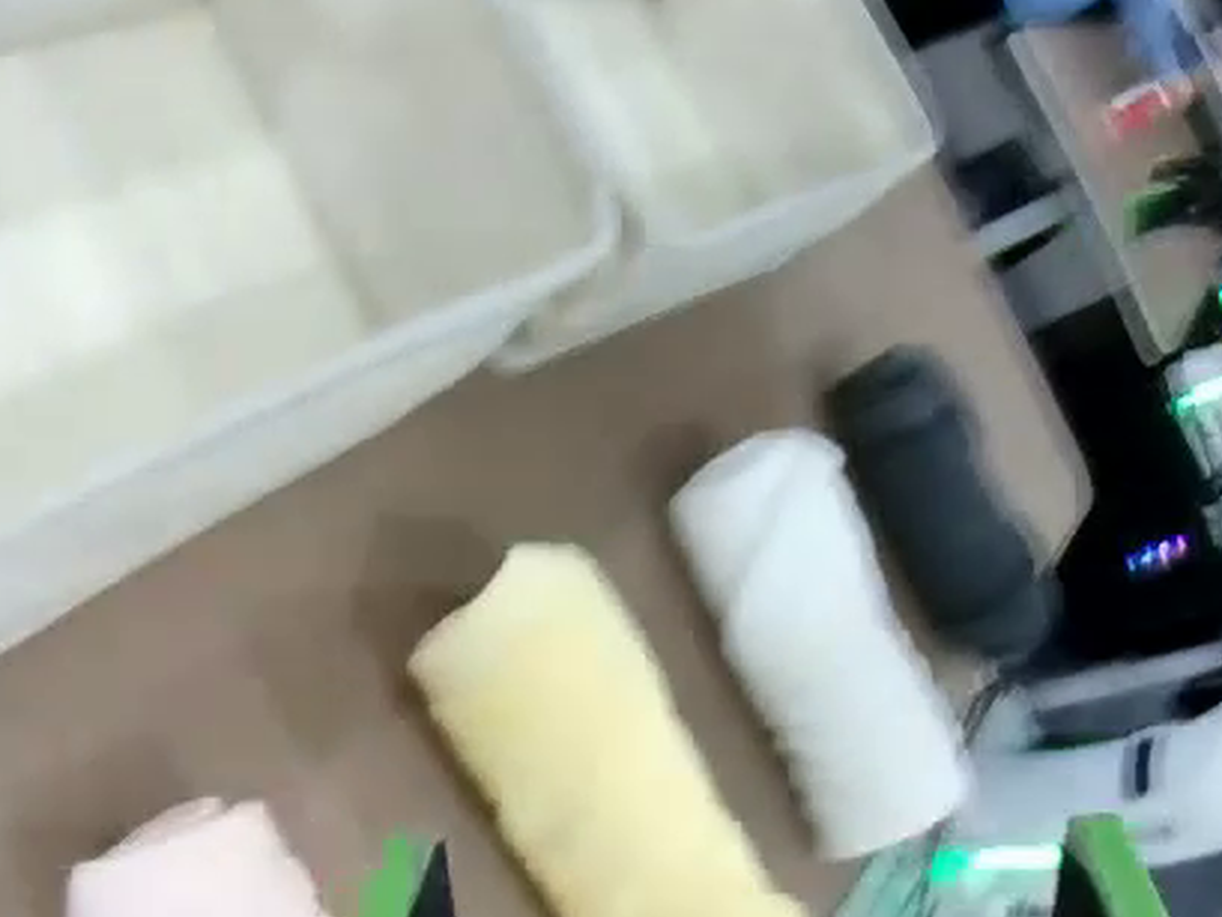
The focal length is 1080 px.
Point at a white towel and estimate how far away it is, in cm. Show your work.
Pixel: (772, 527)
Edges: (738, 447), (904, 838)
Apparent size = √((904 - 738)² + (838 - 447)²) = 425 px
Real size ≈ 20.8 cm
Depth = focal length × real size / apparent size = 1080 × 20.8 / 425 = 52.9 cm
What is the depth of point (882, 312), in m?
0.76
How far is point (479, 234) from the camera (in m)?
0.39
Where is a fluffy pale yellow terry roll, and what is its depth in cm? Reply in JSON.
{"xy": [545, 685], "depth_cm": 37.4}
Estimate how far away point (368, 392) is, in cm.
30.4
